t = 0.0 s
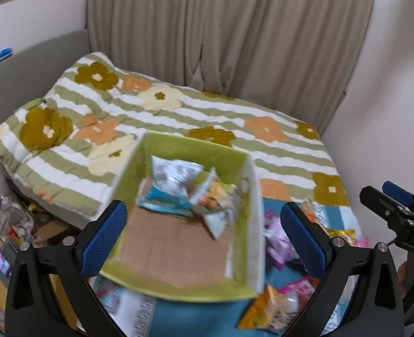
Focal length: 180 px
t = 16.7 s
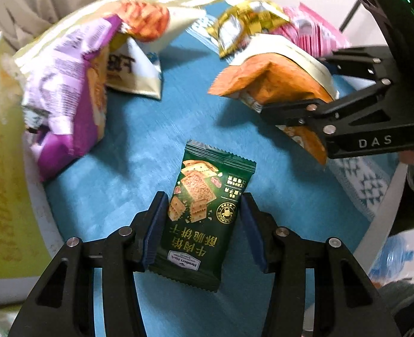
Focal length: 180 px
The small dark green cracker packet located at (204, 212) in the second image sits 11.9 cm from the camera.
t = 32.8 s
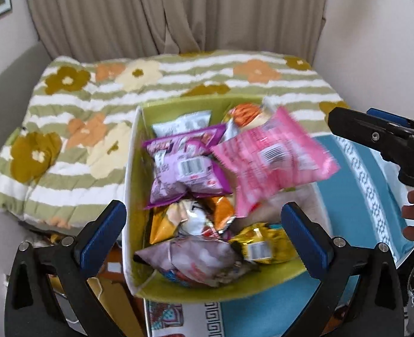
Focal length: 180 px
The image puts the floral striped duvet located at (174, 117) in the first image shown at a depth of 104.0 cm.
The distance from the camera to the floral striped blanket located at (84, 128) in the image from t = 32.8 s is 71.8 cm.
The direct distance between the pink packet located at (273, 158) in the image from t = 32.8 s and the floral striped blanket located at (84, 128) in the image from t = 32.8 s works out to 85.6 cm.
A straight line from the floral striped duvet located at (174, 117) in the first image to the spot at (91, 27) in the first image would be 109.0 cm long.
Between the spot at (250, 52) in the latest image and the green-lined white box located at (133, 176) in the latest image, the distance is 129.9 cm.
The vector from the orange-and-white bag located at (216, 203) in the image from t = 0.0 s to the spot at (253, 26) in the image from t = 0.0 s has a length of 127.4 cm.
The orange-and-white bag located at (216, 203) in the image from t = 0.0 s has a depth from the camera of 38.6 cm.
